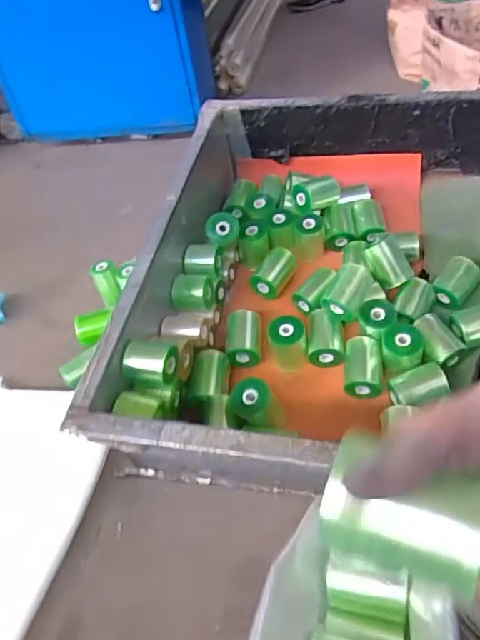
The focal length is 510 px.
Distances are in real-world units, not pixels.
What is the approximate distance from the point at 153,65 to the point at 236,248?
795 mm

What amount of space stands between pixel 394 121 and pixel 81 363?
79.1 cm

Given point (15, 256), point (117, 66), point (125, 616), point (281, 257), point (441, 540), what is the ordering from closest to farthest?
point (441, 540), point (125, 616), point (281, 257), point (15, 256), point (117, 66)

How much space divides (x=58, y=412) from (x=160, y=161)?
35.48 inches

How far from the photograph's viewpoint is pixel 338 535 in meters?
0.30

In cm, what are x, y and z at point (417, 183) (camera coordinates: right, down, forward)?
(40.6, -31.3, 112.5)

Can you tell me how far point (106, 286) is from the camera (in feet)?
3.41

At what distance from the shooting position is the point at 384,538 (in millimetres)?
287

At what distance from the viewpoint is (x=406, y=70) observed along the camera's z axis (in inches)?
71.71

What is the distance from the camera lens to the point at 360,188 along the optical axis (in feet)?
3.52

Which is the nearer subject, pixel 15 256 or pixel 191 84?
pixel 15 256

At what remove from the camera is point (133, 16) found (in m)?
1.35

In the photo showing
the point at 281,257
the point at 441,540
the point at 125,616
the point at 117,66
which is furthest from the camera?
the point at 117,66

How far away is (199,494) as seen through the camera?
0.81m

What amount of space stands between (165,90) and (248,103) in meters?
0.57

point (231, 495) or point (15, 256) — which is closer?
point (231, 495)

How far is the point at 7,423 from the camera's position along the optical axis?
3.124 ft

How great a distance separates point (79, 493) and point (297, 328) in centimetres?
41.5

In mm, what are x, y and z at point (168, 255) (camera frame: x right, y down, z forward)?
(-131, -124, 959)

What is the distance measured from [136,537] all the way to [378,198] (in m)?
0.84

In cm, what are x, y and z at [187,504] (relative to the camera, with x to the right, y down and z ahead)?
(-7.4, 26.4, 79.0)

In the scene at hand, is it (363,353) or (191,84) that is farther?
(191,84)

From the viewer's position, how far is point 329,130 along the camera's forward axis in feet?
3.56
